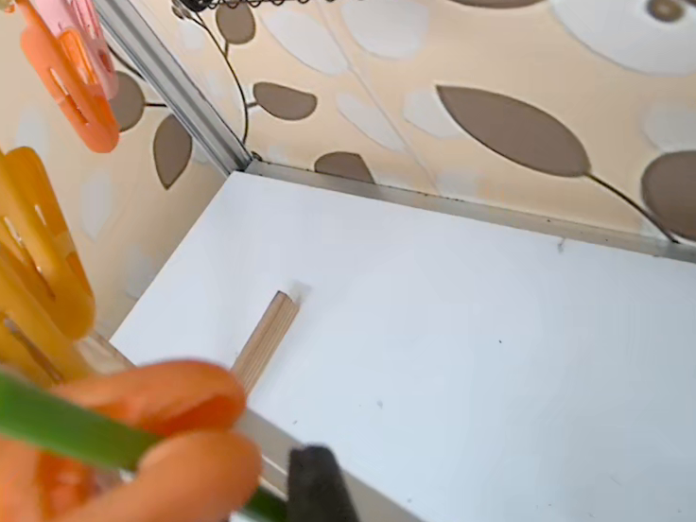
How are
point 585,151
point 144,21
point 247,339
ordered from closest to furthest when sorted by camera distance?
point 585,151
point 247,339
point 144,21

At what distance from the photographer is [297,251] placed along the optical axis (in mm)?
642

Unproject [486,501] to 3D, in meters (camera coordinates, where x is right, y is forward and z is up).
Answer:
(0.077, 0.428, -0.128)

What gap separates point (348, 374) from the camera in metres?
0.530

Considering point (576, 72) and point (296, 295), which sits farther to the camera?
point (296, 295)

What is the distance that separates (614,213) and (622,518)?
0.564ft

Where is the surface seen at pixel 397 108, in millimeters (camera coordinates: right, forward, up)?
(37, 501, 114)

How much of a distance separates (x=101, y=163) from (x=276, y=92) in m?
0.249

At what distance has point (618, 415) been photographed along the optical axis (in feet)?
1.380

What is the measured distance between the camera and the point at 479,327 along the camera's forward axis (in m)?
0.497

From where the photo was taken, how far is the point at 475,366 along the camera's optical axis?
48.1 centimetres

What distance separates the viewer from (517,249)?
52.0cm

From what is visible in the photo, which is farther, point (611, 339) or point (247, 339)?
point (247, 339)

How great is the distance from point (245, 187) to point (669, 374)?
1.553 feet

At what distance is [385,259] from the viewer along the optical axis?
1.900ft

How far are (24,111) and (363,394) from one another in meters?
0.444

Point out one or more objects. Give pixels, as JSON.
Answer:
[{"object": "orange clothespin", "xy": [167, 421]}]

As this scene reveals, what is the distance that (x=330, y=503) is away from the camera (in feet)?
0.298
